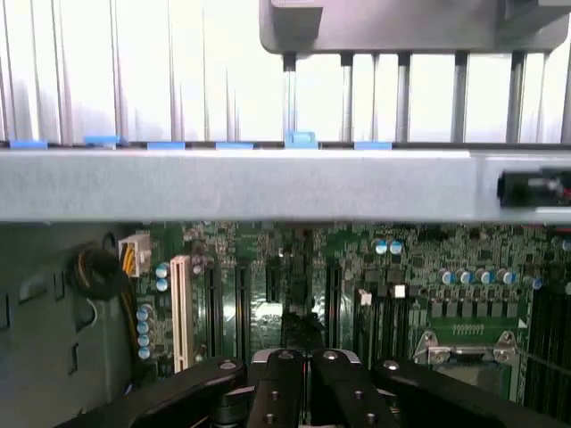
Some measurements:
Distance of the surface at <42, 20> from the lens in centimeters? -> 23.8 cm.
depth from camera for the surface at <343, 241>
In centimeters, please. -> 23.7 cm.
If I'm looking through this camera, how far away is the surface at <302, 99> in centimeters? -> 24.5 cm.
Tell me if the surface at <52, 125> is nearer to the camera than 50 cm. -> Yes.
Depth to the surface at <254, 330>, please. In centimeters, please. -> 24.4 cm.
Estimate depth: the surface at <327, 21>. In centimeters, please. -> 23.4 cm.
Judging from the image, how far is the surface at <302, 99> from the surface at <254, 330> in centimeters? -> 16.4 cm.
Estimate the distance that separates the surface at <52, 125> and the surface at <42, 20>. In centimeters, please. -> 7.0 cm.
